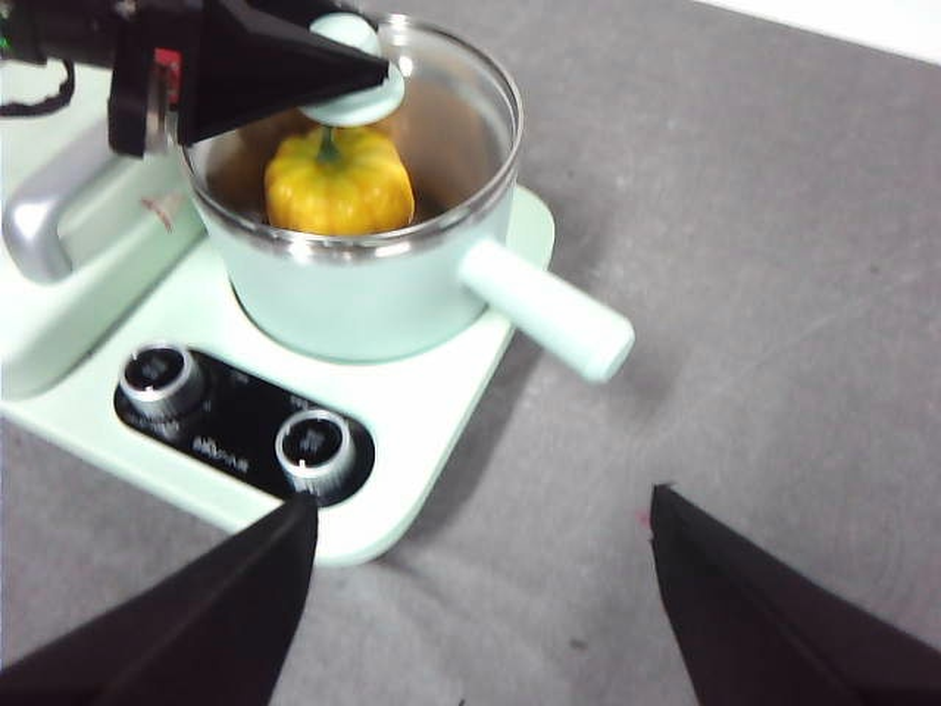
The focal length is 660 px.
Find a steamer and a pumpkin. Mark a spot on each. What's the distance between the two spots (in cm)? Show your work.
Steamer: at (368, 280), depth ≈ 28.4 cm
Pumpkin: at (340, 180), depth ≈ 34.4 cm
Offset across the image ≈ 6.3 cm
Depth offset = 34.4 − 28.4 = 6.0 cm
Total distance = √(offset across the image² + depth offset²) = √(6.3² + 6.0²) = 8.7 cm
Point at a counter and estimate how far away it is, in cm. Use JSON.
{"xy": [766, 296], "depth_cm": 45.0}
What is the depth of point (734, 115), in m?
0.56
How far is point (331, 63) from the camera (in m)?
0.26
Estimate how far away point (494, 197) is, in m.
0.29
